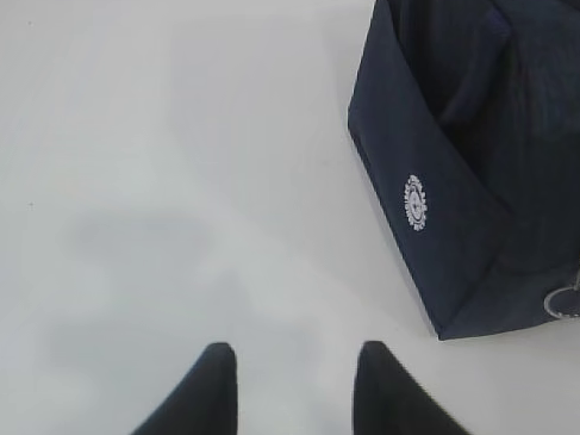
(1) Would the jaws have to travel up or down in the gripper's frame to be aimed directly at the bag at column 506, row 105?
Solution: up
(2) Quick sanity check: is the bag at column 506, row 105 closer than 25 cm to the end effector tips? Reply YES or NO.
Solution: YES
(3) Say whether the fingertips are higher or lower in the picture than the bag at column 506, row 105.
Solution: lower
